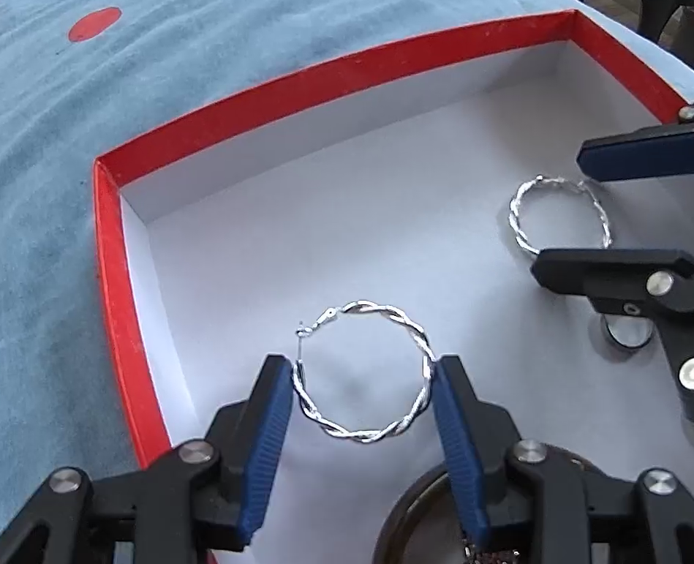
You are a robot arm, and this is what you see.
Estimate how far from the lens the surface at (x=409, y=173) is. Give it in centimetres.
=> The surface at (x=409, y=173) sits about 15.7 cm away.
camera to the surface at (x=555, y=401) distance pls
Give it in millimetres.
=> That's 119 mm.
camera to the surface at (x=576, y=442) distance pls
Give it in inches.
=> 4.5 in from the camera.
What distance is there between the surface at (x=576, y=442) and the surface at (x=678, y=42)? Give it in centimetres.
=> I get 131.8 cm.
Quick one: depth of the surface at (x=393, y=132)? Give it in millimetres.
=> Roughly 165 mm from the viewpoint.
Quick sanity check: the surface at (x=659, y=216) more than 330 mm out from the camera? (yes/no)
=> No
